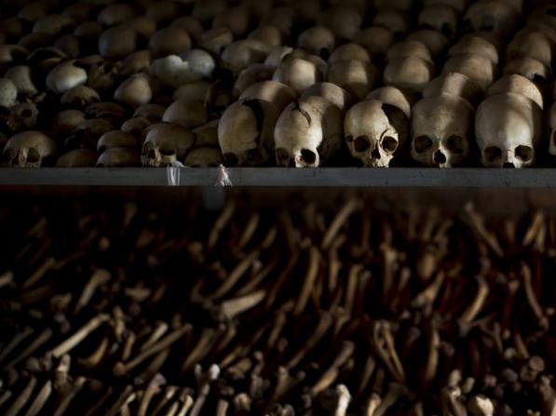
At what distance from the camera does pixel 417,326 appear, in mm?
2943
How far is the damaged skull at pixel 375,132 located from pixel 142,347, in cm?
86.6
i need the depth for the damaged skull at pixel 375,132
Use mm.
2408
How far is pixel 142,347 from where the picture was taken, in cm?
284.6
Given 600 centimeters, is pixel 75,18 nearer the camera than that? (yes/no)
yes
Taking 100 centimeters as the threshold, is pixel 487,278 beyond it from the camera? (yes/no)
yes
